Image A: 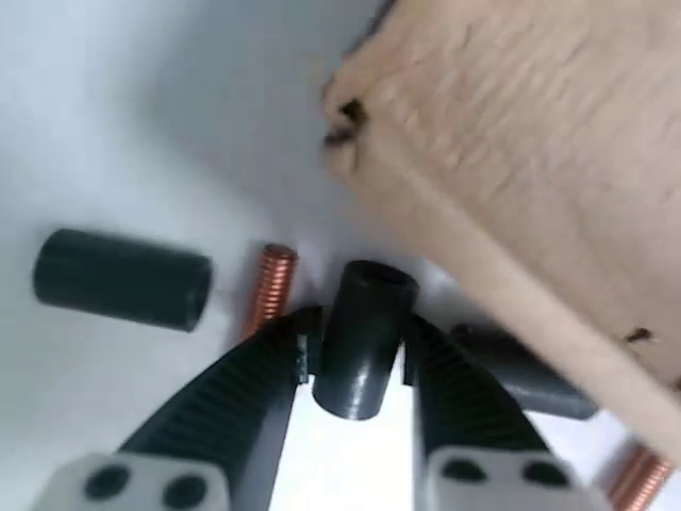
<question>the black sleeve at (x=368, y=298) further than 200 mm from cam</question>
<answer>no</answer>
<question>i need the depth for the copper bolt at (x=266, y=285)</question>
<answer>It's roughly 106 mm from the lens.</answer>
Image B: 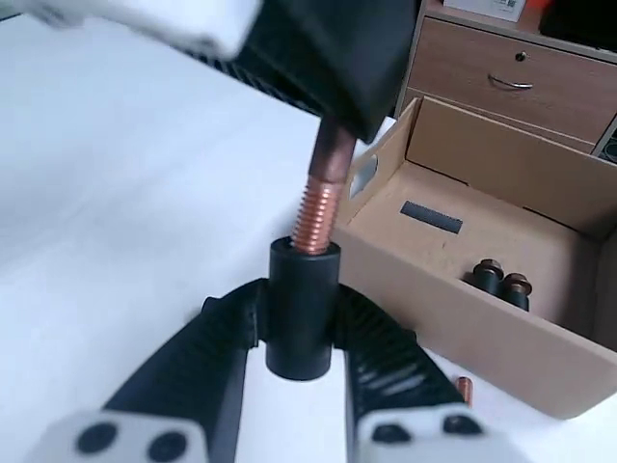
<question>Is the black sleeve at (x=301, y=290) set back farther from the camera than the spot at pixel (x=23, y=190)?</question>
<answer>no</answer>
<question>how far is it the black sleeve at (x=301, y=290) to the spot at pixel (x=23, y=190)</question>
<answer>339 mm</answer>
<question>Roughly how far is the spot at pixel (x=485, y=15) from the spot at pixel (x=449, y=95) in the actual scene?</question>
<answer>They're about 194 mm apart.</answer>
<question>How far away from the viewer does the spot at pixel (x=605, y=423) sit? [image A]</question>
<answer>The camera is 123 mm from the spot at pixel (x=605, y=423).</answer>
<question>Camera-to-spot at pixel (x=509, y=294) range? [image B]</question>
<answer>Estimated at 291 mm.</answer>
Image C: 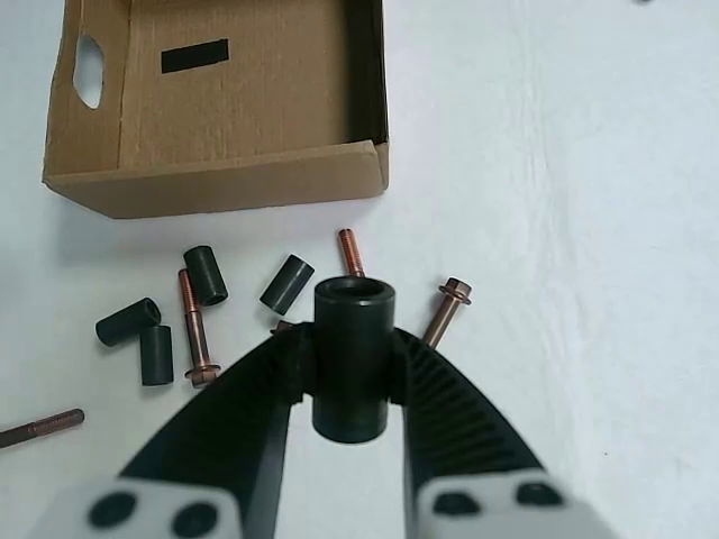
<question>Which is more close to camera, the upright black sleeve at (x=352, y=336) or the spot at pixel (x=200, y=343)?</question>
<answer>That would be the upright black sleeve at (x=352, y=336).</answer>
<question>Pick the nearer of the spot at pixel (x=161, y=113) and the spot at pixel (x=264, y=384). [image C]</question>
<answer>It looks like the spot at pixel (x=264, y=384) is nearer.</answer>
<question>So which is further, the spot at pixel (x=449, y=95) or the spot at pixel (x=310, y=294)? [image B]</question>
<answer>The spot at pixel (x=449, y=95) is further.</answer>
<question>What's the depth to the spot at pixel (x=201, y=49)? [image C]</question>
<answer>Depth: 350 mm.</answer>
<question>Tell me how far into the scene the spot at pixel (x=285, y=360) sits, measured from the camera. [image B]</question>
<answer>128 mm, roughly.</answer>
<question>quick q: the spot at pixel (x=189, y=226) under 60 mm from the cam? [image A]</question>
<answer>no</answer>
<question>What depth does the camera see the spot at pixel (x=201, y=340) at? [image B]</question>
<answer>About 106 mm from the camera.</answer>
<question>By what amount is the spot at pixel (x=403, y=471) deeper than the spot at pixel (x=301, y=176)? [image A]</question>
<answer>27 mm, approximately.</answer>
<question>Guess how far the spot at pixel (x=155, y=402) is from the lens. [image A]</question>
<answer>It's 117 mm away.</answer>
